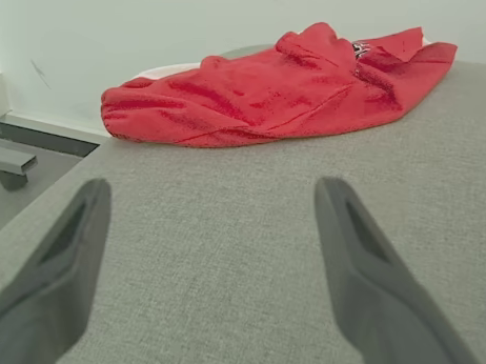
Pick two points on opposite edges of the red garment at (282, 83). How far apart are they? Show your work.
True size ≈ 30.7 cm
Endpoints: (102, 105), (452, 63)
Size in pixels = √((452 - 102)² + (105 - 63)²) = 353 px
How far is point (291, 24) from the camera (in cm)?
72.6
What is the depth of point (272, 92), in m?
0.396
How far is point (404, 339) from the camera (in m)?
0.075
